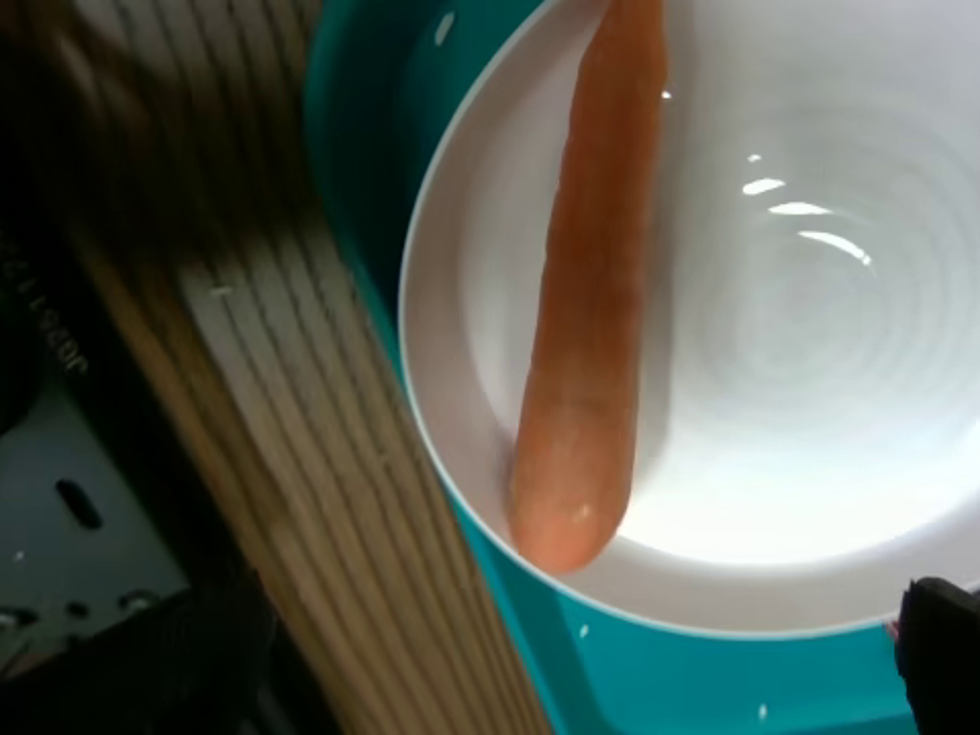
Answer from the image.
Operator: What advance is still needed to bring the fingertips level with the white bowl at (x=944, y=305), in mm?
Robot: About 84 mm.
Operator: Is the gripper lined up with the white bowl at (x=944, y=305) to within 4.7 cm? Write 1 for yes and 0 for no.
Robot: 0
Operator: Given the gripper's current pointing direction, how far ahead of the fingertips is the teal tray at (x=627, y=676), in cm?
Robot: About 9.6 cm.
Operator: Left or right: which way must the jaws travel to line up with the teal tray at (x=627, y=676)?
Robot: Right.
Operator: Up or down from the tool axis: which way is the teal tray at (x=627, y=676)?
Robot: Down.
